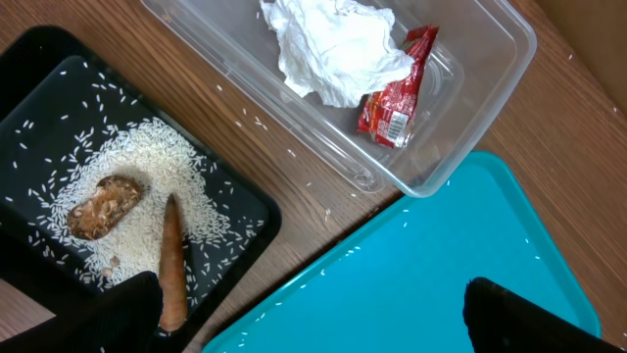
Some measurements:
How far should the hand move laterally to line up with the black tray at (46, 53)? Roughly is fine. Answer: 24 cm left
Would the gripper still be short of the black tray after advancing 40 cm in the direction it points? Answer: nope
The black tray: how far above or below the gripper axis, as the wrist camera sees it? Roughly is fine. Answer: 5 cm up
